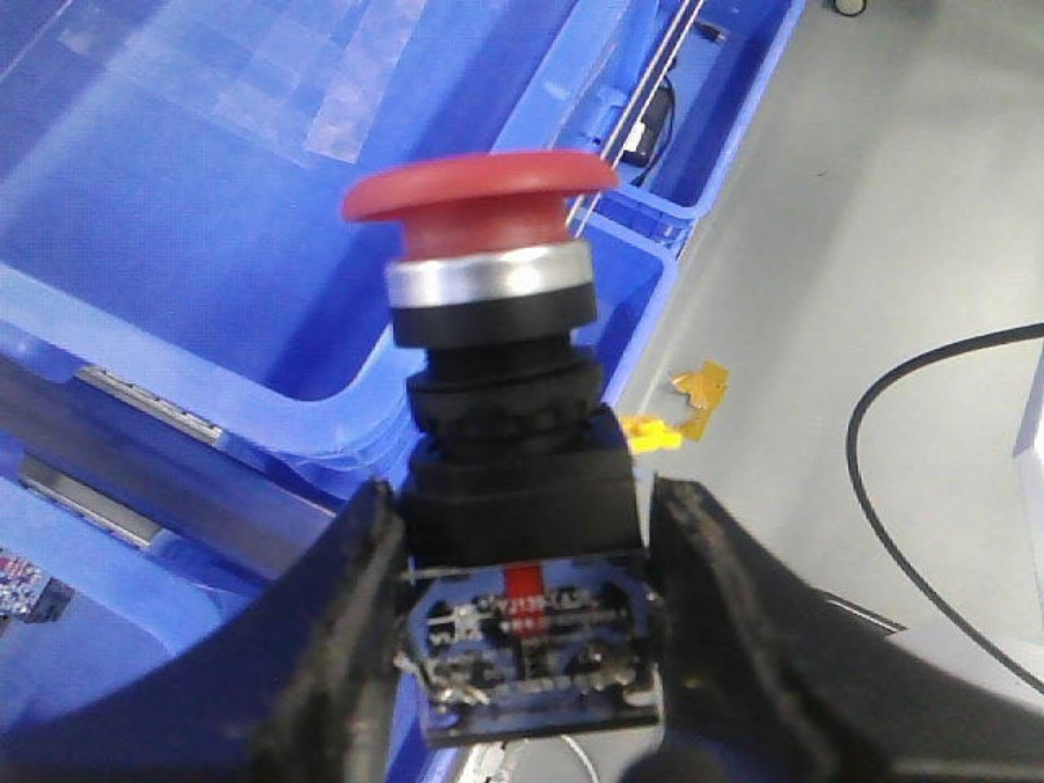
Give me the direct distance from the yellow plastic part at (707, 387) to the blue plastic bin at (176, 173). Roughly 801 mm.
